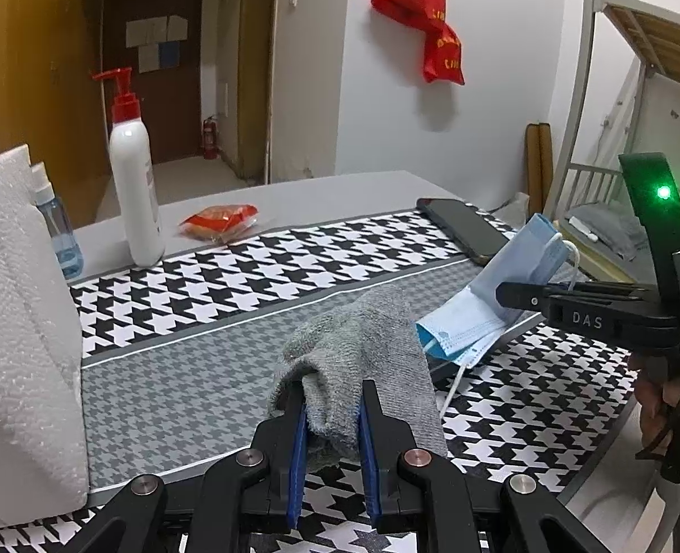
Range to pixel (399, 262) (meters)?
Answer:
Roughly 0.352 meters from the viewpoint.
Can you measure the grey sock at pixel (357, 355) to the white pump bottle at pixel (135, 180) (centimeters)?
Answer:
That's roughly 26.9 centimeters.
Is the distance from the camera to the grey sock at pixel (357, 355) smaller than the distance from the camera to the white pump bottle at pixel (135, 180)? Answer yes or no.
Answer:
Yes
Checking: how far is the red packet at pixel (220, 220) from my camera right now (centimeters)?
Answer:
About 35.7 centimeters from the camera.
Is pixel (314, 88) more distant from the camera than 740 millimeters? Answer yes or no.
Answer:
Yes
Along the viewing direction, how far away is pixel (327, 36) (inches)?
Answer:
Looks like 47.1 inches.
